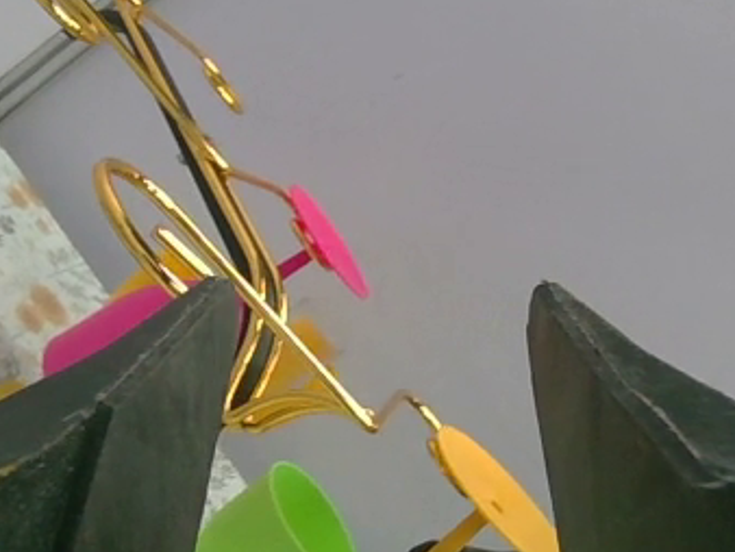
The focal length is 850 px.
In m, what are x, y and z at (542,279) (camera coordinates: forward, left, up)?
(0.898, -0.186, -0.002)

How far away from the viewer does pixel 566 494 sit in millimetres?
118

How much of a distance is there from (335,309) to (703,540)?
2.841 feet

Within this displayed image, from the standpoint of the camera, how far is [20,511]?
68mm

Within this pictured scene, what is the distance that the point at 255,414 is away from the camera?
312 millimetres

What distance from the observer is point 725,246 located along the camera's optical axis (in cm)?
86.7

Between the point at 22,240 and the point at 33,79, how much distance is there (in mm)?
228

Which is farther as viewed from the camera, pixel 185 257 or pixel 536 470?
pixel 536 470

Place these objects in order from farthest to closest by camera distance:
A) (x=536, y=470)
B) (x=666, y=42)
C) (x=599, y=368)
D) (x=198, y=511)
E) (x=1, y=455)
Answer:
(x=536, y=470), (x=666, y=42), (x=198, y=511), (x=599, y=368), (x=1, y=455)

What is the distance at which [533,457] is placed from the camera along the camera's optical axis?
3.019 ft

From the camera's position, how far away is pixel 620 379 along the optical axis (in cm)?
9.9

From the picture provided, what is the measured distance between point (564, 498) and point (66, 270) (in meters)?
0.79

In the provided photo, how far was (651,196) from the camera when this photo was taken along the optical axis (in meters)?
0.87

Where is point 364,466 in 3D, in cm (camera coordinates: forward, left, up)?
(93.9, 0.3, -20.3)

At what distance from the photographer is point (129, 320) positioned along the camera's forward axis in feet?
1.52

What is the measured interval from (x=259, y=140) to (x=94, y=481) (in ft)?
2.83

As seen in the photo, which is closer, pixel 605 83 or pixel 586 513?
pixel 586 513

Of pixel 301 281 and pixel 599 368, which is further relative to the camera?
pixel 301 281

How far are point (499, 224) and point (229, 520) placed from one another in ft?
1.58

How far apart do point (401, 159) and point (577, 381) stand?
0.81 metres

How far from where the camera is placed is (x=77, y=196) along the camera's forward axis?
0.96m

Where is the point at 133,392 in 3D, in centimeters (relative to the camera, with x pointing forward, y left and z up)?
(9.6, 2.6, -1.3)

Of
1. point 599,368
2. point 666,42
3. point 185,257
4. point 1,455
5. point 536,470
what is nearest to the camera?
point 1,455
